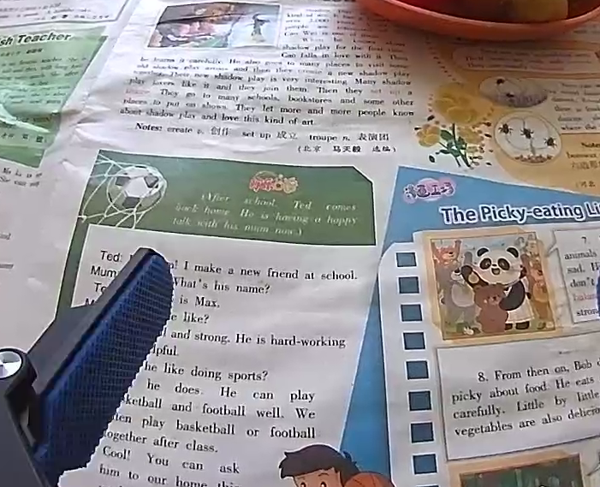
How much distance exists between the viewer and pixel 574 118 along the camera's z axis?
197 millimetres

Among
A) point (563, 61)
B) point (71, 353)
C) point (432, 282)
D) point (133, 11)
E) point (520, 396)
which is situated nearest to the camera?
point (71, 353)

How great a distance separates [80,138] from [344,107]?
0.357ft

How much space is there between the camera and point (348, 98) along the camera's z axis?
0.673 ft

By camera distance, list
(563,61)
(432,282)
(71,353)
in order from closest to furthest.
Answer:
(71,353) < (432,282) < (563,61)

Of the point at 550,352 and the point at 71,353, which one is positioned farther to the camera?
the point at 550,352

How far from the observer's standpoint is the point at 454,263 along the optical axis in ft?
0.557

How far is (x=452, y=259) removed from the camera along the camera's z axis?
170mm

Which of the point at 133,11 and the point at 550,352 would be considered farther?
the point at 133,11

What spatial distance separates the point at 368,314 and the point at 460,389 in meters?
0.036

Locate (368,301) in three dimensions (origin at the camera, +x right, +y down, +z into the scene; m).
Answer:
(0.021, 0.019, 0.165)

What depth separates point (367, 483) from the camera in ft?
0.449

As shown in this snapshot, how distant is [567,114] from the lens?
0.198m

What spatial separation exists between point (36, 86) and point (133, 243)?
103 mm

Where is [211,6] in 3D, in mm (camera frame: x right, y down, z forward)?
(-46, -114, 239)

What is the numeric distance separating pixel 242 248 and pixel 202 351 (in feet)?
0.123

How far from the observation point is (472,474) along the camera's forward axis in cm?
13.5

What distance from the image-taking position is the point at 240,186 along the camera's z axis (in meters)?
0.187

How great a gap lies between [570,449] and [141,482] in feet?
0.403

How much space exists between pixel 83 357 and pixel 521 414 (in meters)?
0.121

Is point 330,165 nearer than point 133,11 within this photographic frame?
Yes

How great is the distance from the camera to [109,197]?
0.185 meters

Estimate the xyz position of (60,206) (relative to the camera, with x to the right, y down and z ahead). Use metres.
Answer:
(-0.089, -0.009, 0.183)
